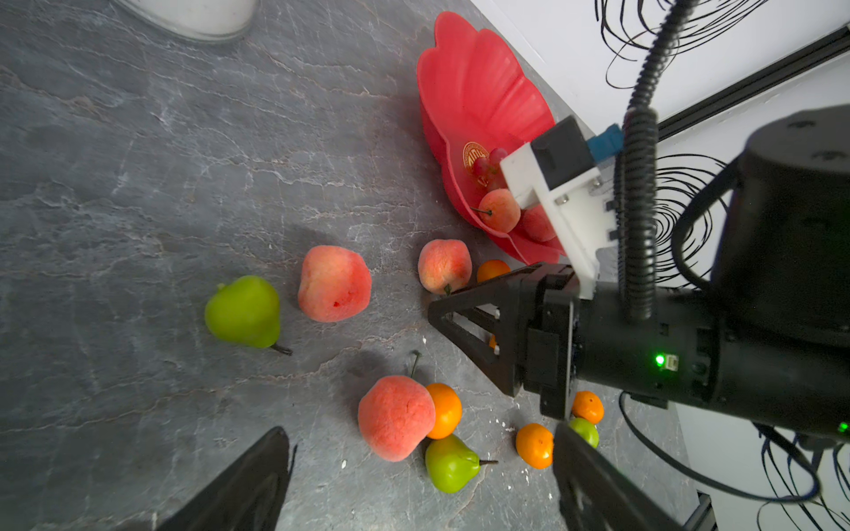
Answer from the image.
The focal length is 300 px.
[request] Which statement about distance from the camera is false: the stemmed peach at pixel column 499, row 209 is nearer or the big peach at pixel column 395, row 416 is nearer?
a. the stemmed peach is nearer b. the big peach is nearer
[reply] a.
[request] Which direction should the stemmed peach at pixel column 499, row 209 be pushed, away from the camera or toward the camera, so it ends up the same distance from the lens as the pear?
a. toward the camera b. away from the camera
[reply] a.
